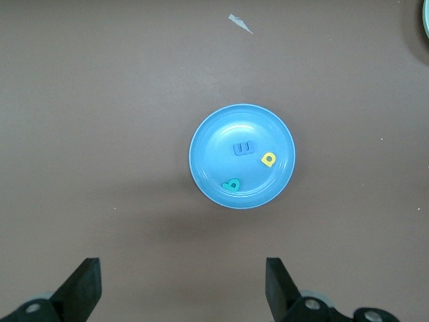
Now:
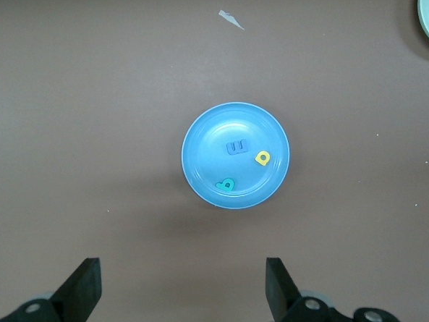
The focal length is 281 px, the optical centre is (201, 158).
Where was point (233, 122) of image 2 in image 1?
[240, 124]
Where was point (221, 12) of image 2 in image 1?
[230, 16]
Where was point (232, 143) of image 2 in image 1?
[239, 144]
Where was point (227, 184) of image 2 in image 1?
[233, 185]
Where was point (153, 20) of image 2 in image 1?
[164, 22]
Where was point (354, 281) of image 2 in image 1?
[357, 284]
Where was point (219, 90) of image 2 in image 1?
[227, 91]
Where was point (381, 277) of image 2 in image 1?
[383, 280]
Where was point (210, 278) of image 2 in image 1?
[214, 277]
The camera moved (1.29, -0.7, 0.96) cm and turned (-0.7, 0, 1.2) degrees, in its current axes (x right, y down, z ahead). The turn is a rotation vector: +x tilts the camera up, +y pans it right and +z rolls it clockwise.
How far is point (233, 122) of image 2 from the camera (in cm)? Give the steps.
Same point in image 1: (240, 124)
Lens distortion: small
With the camera's turn undone = (240, 124) rotated by (0.7, 0, -1.2) degrees = (239, 120)
Disparity in x = 239 - 233 = 6 px, too small to triangulate
Estimated depth ≈ 52.1 cm
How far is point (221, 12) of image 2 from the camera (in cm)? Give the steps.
Same point in image 1: (230, 16)
Lens distortion: small
With the camera's turn undone = (230, 16) rotated by (0.7, 0, -1.2) degrees = (227, 11)
Disparity in x = 227 - 221 = 6 px, too small to triangulate
Estimated depth ≈ 50.4 cm
